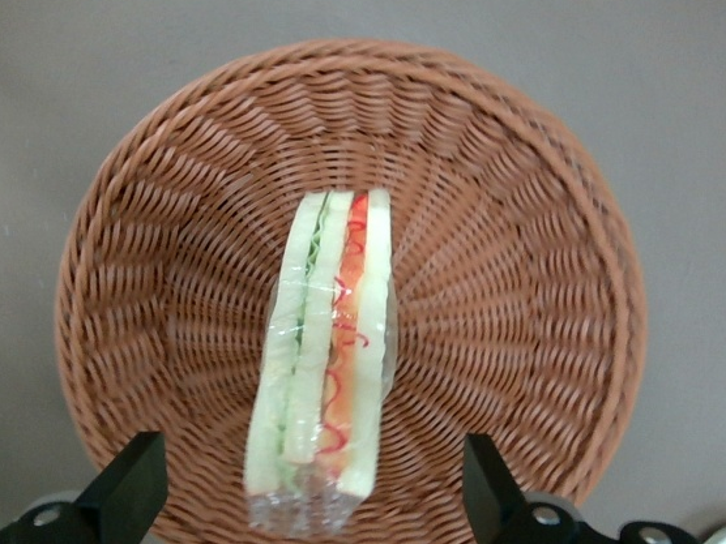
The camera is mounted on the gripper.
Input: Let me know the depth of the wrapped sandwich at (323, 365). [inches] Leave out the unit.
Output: 8.0
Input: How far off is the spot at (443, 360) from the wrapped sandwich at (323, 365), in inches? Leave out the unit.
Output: 4.3
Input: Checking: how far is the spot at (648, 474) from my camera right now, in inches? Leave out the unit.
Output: 12.6
